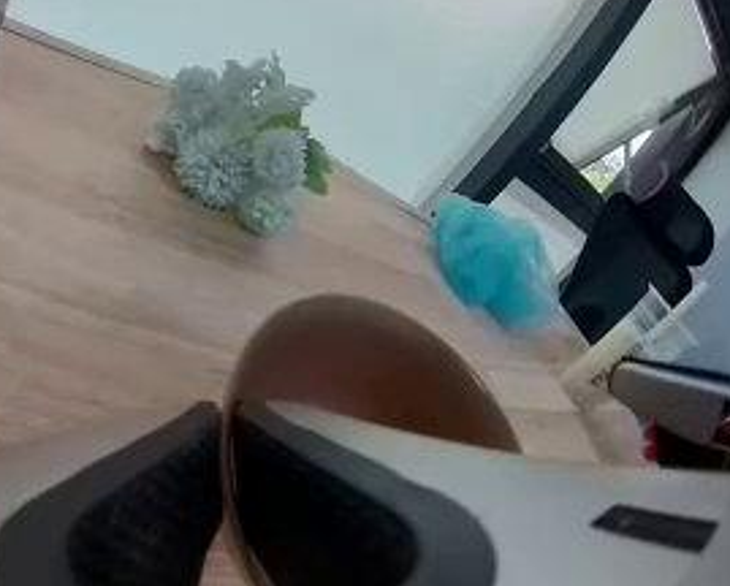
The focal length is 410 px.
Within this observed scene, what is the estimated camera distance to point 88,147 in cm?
21.5

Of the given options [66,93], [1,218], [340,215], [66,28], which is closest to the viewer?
[1,218]

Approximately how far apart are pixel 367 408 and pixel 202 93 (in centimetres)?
23.3

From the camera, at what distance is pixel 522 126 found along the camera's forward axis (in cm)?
100.9

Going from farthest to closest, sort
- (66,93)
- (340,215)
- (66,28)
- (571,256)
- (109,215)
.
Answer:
(571,256) → (66,28) → (340,215) → (66,93) → (109,215)

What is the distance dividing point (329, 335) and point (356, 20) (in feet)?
2.584

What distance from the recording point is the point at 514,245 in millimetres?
503

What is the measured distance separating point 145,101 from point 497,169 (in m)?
0.933

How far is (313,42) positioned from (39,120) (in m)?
0.658

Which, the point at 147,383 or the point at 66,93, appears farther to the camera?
the point at 66,93

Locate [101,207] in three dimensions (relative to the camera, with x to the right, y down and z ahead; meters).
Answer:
(-0.149, -0.045, 0.197)

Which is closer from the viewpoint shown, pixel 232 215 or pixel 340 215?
pixel 232 215

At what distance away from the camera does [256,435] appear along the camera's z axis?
10.2 cm

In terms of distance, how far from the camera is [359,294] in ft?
1.126

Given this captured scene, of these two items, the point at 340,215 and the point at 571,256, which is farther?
the point at 571,256

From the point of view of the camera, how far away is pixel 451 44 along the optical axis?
2.752 ft

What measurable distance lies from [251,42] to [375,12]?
265 millimetres

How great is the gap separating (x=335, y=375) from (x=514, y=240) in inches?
16.19

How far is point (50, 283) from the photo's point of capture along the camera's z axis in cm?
14.9

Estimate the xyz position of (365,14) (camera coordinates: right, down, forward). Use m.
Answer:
(0.033, -0.542, 0.709)

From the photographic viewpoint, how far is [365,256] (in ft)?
1.302

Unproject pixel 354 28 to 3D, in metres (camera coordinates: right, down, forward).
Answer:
(0.008, -0.521, 0.722)

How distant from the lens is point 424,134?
3.294ft
